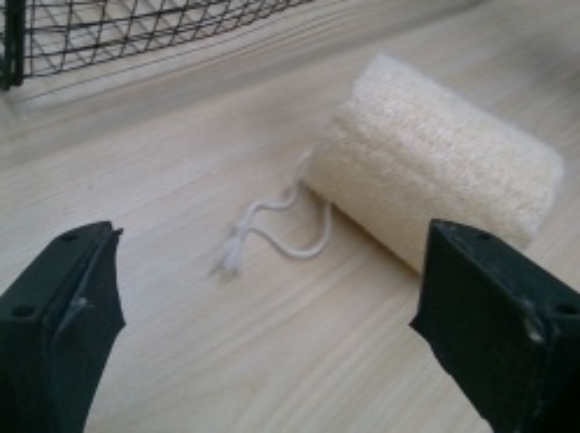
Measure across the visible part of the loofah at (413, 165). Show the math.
Actual span ≈ 7.7 cm
Edge pixels: (335, 116), (531, 239)
Apparent span = sqrt((531 - 335)^2 + (239 - 116)^2) = 231 px
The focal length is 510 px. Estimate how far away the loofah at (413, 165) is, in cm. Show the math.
Depth = focal length * actual span / apparent span = 510 * 7.7 / 231 = 17.0 cm
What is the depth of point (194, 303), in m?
0.178
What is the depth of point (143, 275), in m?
0.177
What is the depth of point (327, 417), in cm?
17.4
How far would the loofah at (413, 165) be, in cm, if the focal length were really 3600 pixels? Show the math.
Depth = focal length * actual span / apparent span = 3600 * 7.7 / 231 = 120.0 cm
